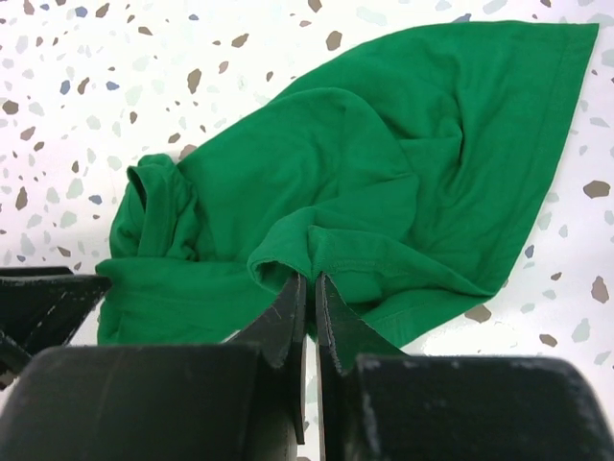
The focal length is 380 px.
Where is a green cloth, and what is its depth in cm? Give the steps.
Position in the image: (395, 173)
Endpoints: (129, 181), (548, 184)
Apparent size = √((548 − 129)² + (184 − 181)²) = 419 px
True size ≈ 33.7 cm
Depth = focal length × true size ÷ apparent size = 380 × 33.7 ÷ 419 = 30.6 cm
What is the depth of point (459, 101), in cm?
30.3
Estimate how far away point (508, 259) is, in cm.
29.5
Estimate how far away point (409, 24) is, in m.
0.330
